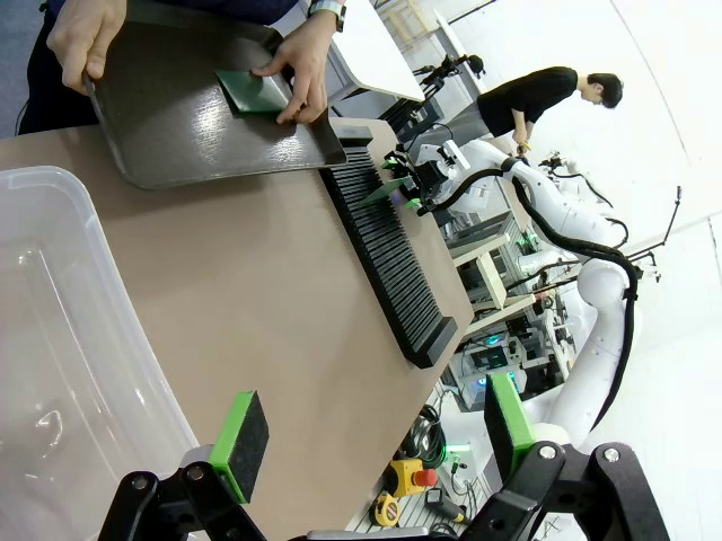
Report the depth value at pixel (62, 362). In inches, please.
approximately 11.3 in
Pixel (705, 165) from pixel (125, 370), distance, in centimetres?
approximately 384.2 cm
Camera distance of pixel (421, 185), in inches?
approximately 34.1 in
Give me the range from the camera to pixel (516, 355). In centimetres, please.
approximately 274.8 cm
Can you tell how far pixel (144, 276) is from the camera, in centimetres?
approximately 38.6 cm
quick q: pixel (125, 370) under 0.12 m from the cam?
no
